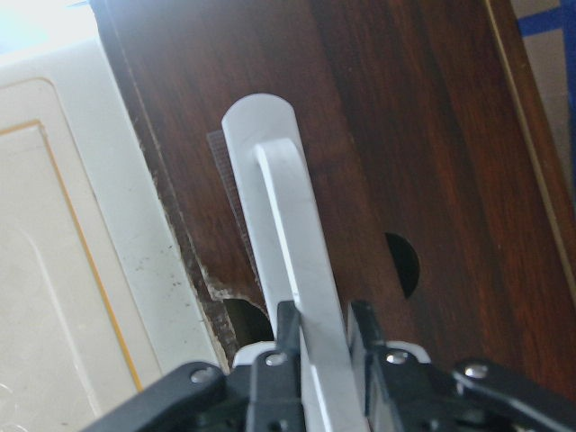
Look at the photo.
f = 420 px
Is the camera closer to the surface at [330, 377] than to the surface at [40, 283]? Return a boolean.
True

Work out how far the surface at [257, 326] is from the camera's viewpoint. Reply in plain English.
Around 20.5 centimetres.

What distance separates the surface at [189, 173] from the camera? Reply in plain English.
Close to 19.7 centimetres.

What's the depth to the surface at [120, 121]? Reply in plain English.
19.9 centimetres or so.

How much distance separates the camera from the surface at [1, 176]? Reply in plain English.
The depth is 19.3 centimetres.

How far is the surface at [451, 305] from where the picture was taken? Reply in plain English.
22.1 centimetres or so.

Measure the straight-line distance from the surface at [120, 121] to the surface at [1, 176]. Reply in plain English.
5.9 centimetres or so.

